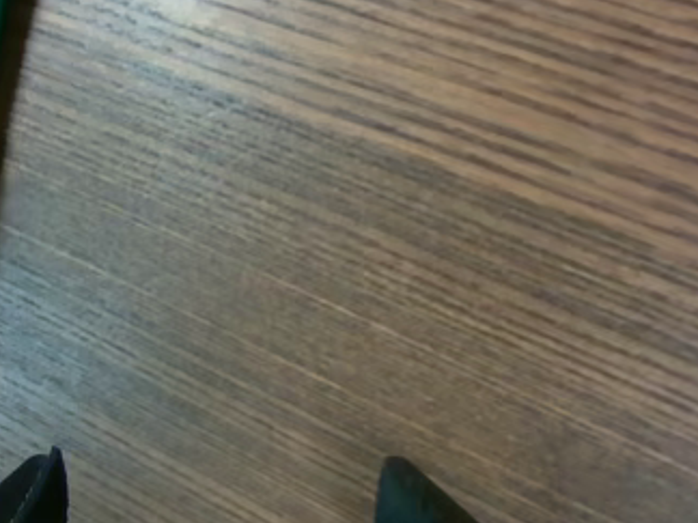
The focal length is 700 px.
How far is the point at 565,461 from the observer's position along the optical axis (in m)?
0.134

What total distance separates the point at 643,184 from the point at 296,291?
6.2 centimetres

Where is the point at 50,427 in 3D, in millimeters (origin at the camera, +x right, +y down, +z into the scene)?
(-70, 40, 157)

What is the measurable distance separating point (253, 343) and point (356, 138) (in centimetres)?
4.6

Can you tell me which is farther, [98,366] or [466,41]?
[98,366]

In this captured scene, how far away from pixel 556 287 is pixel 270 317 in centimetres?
5.3

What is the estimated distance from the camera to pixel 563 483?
135 millimetres

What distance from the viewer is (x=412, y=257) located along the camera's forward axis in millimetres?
132

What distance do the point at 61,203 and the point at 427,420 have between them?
8.9cm

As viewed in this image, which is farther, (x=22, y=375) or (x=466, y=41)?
(x=22, y=375)

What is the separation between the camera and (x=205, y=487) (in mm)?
151

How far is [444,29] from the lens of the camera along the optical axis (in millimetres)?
124

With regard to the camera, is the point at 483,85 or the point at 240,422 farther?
the point at 240,422

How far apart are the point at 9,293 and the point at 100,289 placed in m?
0.025

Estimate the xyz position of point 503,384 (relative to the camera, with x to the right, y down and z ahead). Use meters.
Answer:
(0.027, 0.022, 0.134)

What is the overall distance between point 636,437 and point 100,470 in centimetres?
11.0

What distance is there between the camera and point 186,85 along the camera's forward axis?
13.5 centimetres

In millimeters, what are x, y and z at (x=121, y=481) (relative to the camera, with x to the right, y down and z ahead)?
(-52, 51, 156)

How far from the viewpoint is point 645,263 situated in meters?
0.125

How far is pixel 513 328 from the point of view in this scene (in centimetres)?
13.1

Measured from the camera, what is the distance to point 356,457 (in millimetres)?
142
